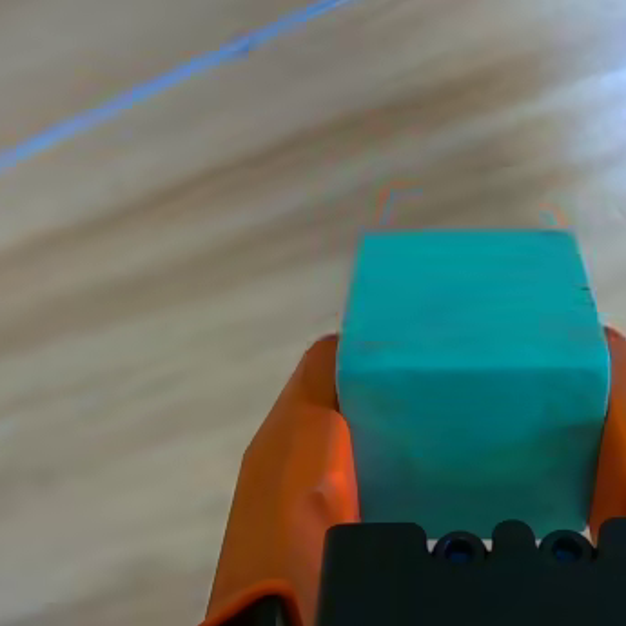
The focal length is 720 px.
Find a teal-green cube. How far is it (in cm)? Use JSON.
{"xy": [472, 349], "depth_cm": 11.0}
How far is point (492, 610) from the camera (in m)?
0.070
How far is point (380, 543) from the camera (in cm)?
7.8
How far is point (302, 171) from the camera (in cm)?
16.6
